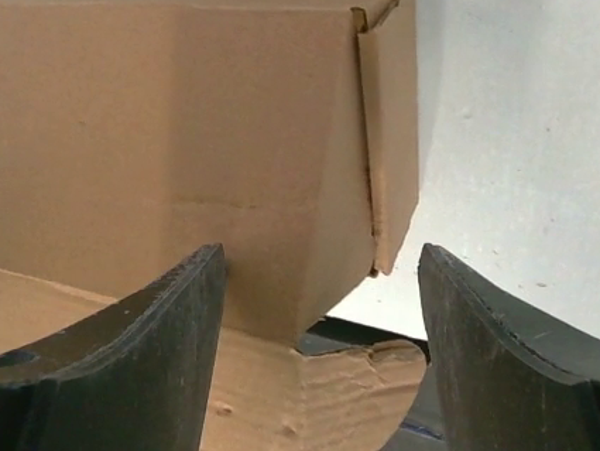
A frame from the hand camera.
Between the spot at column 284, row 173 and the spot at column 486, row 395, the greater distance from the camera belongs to the spot at column 284, row 173.
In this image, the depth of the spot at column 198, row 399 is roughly one hundred twenty-one millimetres.
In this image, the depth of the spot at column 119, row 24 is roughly one hundred seventy-six millimetres.
